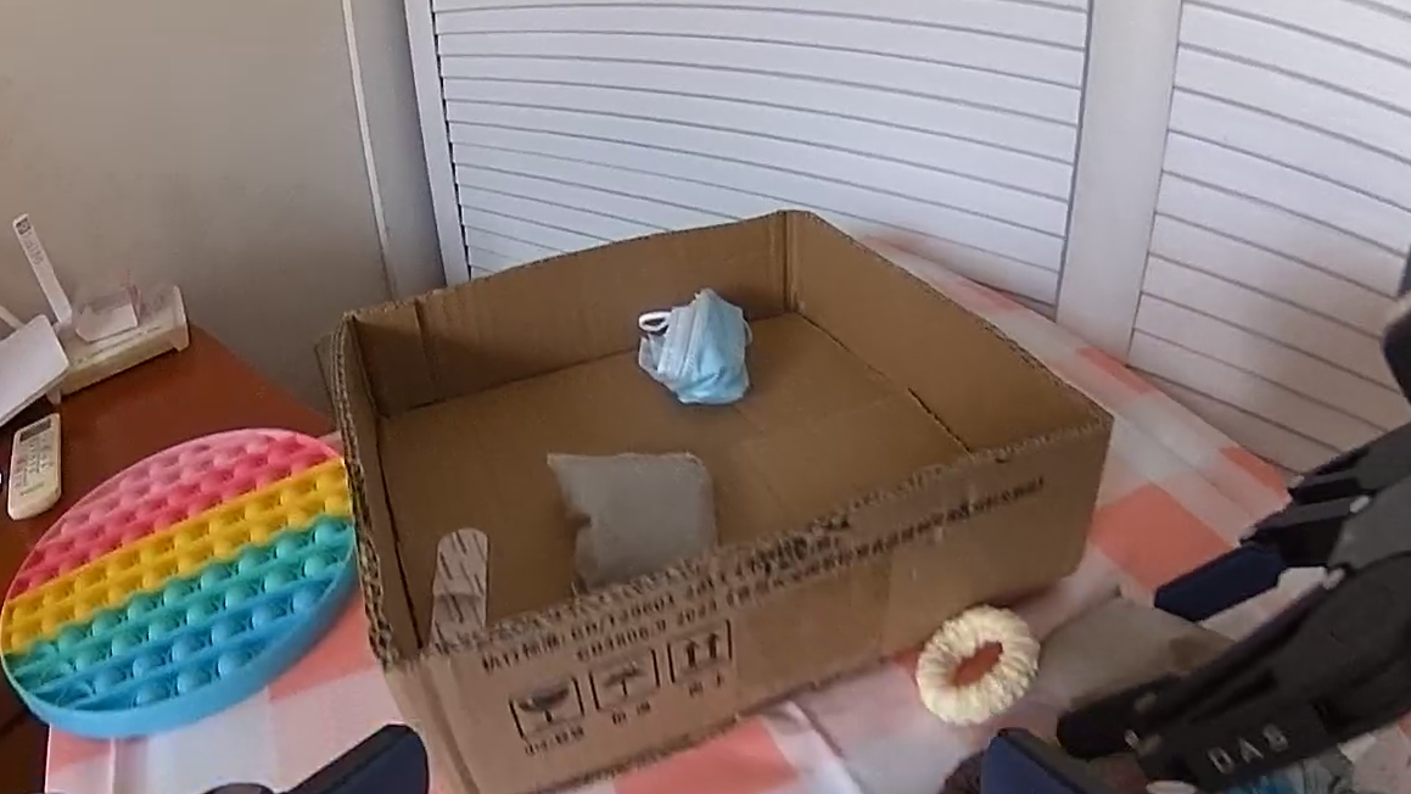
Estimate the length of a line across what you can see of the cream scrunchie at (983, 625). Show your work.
Physical span: about 4.5 cm
Opposite edges: (922, 699), (1031, 633)
Span in pixels = sqrt((1031 - 922)^2 + (699 - 633)^2) = 127 px
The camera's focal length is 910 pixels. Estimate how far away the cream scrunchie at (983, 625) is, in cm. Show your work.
Depth = focal length * physical span / span in pixels = 910 * 4.5 / 127 = 32.2 cm
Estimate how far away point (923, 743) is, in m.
0.29
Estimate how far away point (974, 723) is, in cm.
29.9
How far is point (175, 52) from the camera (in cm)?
69.4
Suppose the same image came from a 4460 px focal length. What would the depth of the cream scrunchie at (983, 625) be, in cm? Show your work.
Depth = focal length * physical span / span in pixels = 4460 * 4.5 / 127 = 158.0 cm
